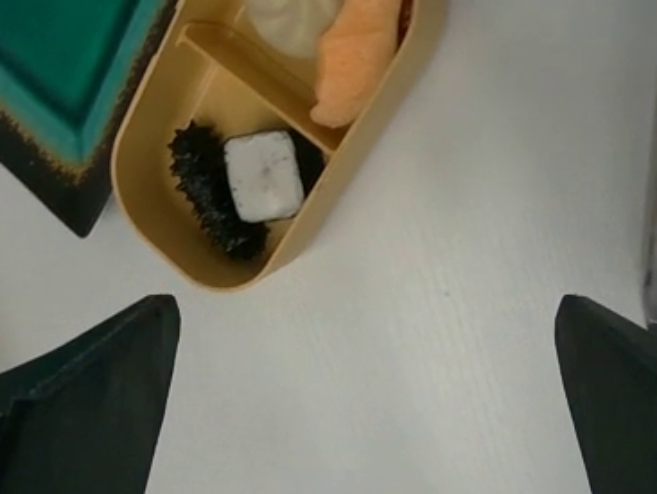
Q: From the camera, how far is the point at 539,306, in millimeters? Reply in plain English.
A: The point at 539,306 lies at roughly 312 millimeters from the camera.
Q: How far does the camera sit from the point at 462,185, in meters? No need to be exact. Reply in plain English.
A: The range from the camera to the point at 462,185 is 0.32 meters.
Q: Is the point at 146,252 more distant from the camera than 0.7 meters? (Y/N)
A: N
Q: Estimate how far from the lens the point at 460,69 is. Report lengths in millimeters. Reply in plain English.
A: The z-distance from the camera to the point at 460,69 is 303 millimeters.
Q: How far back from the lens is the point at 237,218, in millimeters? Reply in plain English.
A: The camera is separated from the point at 237,218 by 353 millimeters.
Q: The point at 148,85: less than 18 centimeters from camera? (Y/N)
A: N
